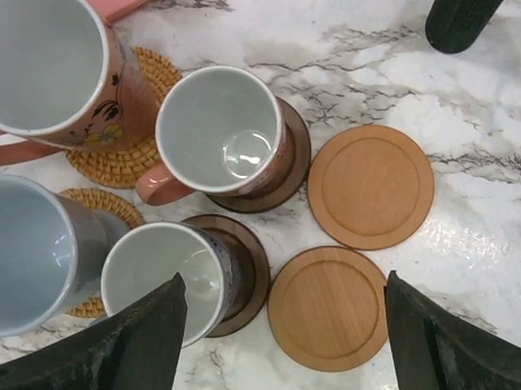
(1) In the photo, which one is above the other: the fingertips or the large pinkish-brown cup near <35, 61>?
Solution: the large pinkish-brown cup near <35, 61>
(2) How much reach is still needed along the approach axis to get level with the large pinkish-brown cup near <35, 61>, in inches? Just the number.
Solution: 6.7
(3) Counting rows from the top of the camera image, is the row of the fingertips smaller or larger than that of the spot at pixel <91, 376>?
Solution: smaller
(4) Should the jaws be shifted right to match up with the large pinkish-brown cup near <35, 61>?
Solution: no
